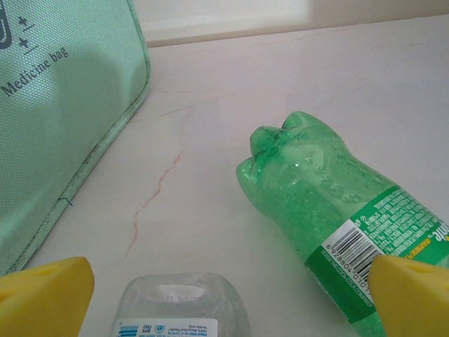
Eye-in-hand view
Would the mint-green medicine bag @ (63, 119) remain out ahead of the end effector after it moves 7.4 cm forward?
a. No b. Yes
b
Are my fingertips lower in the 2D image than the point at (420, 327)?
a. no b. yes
a
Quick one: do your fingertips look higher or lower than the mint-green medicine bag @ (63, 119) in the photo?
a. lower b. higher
a
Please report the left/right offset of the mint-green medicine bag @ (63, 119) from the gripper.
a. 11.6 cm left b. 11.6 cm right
a
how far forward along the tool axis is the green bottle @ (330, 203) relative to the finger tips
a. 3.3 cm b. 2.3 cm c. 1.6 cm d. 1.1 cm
a
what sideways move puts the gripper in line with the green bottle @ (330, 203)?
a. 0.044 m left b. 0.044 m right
b
